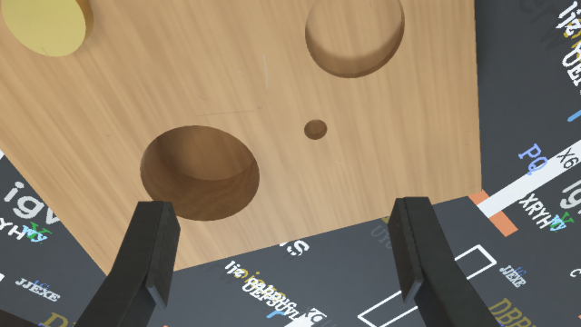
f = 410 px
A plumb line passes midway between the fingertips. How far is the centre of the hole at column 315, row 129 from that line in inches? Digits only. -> 0.6
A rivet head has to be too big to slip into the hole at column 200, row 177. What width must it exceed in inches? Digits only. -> 1.8
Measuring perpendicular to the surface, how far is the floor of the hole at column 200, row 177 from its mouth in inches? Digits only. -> 1.2
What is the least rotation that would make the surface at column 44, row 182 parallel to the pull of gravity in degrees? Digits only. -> 90
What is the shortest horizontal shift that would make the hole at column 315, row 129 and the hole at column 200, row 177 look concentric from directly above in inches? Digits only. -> 1.9
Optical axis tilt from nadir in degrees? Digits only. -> 34
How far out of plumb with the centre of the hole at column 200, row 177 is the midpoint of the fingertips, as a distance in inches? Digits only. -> 1.5
